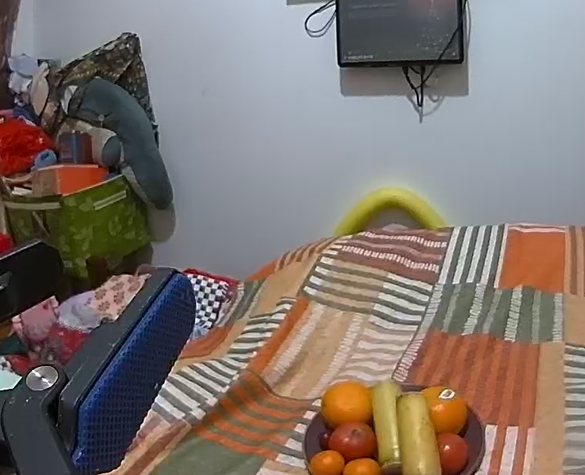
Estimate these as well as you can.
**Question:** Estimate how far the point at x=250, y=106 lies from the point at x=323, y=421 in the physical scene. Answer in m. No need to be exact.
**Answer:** Approximately 1.3 m

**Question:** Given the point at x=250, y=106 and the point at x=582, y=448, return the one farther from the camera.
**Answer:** The point at x=250, y=106

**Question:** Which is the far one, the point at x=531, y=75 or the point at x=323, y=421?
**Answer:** The point at x=531, y=75

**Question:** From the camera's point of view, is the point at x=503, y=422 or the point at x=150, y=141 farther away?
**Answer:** The point at x=150, y=141

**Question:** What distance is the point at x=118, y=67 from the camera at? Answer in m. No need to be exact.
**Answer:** Approximately 1.7 m

